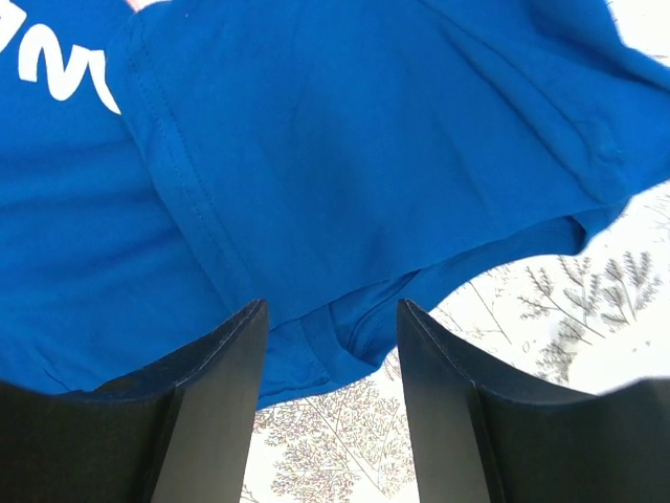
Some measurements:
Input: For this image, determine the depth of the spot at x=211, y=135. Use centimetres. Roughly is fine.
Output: The depth is 18 cm.
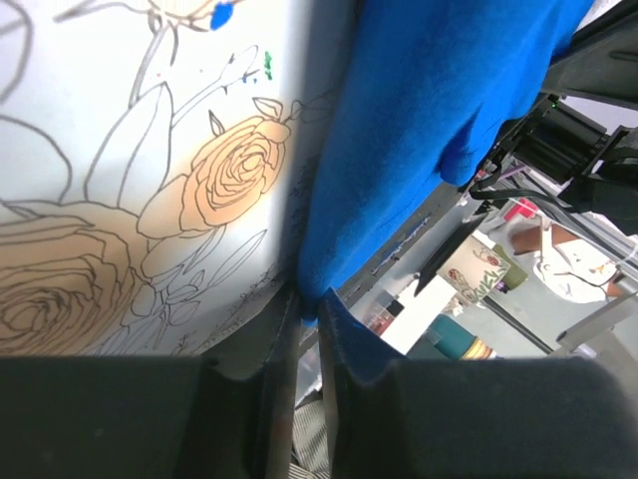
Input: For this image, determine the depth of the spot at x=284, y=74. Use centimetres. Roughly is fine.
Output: The depth is 7 cm.
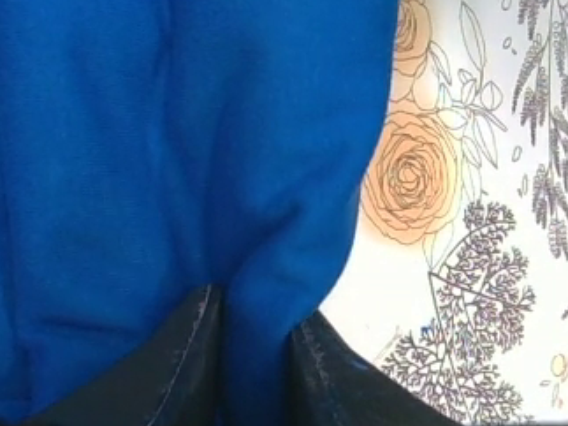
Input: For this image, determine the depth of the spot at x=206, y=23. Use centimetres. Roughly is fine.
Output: The depth is 13 cm.
